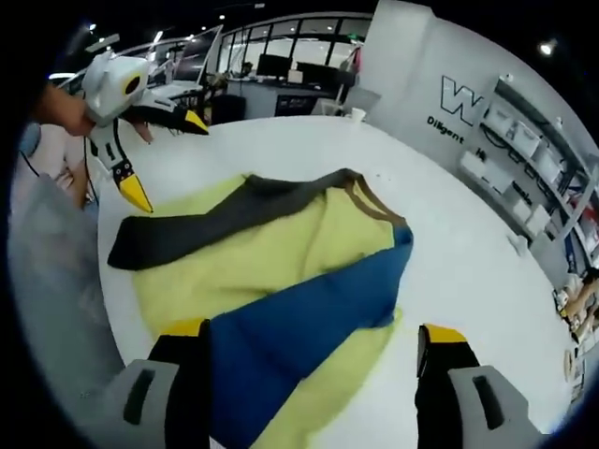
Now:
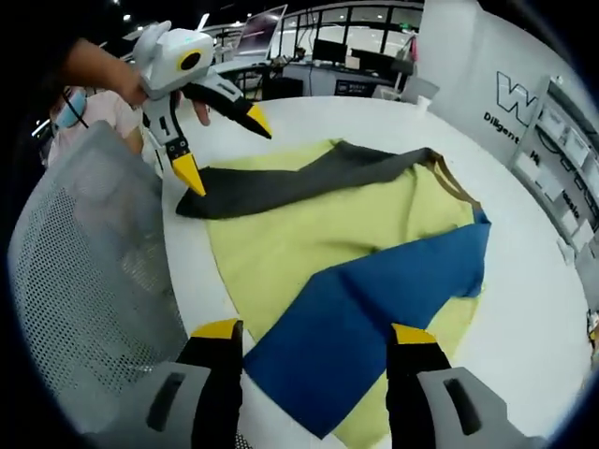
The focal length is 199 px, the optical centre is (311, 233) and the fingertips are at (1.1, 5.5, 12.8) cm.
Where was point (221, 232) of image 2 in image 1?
[142, 282]
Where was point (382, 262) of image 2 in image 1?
[274, 304]
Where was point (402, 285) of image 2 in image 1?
[294, 327]
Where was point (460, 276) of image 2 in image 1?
[364, 307]
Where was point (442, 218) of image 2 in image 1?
[352, 245]
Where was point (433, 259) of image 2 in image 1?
[331, 296]
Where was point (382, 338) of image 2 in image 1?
[278, 377]
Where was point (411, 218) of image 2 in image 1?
[313, 252]
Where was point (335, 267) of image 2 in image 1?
[229, 314]
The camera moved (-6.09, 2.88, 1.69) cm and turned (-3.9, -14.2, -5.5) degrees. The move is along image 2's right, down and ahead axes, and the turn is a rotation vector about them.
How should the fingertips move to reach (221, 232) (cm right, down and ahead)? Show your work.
Same point in image 1: (142, 282)
Lens distortion: too large to triangulate
Depth by eye ≈ 19.2 cm
Right of the camera ≈ -9.3 cm
Down from the camera ≈ -0.1 cm
From the fingertips = (right, down, depth) - fingertips = (-9.3, -0.1, 19.2) - (1.1, 5.5, 12.8) = (-10.4, -5.6, 6.4) cm
Between the fingers? no
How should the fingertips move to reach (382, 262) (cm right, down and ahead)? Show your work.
Same point in image 1: (274, 304)
Lens distortion: too large to triangulate
Depth by eye ≈ 16.8 cm
Right of the camera ≈ 6.4 cm
Down from the camera ≈ 2.6 cm
From the fingertips = (right, down, depth) - fingertips = (6.4, 2.6, 16.8) - (1.1, 5.5, 12.8) = (5.3, -2.9, 4.0) cm
Between the fingers? no
